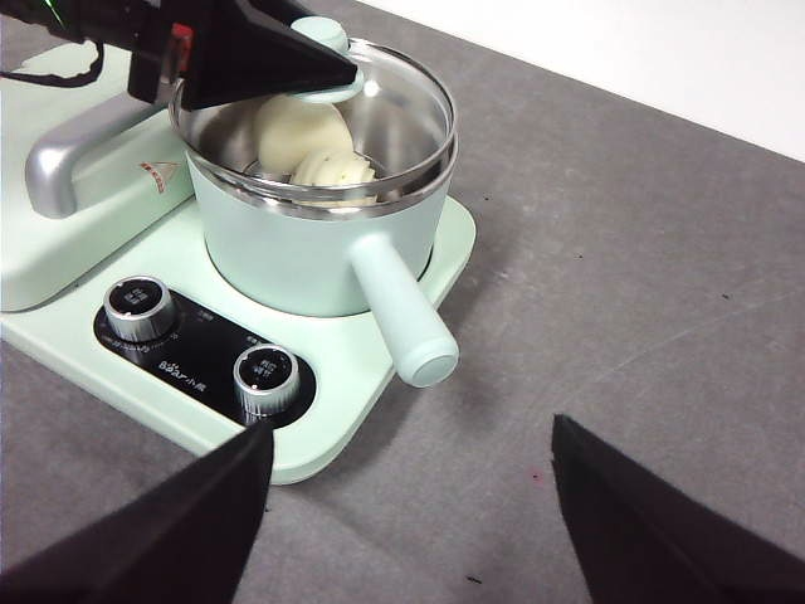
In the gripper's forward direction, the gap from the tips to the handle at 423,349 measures 13 centimeters.
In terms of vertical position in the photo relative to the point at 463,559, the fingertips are further up.
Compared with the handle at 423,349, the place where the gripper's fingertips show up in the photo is lower.
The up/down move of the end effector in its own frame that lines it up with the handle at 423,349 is 4 centimeters down.
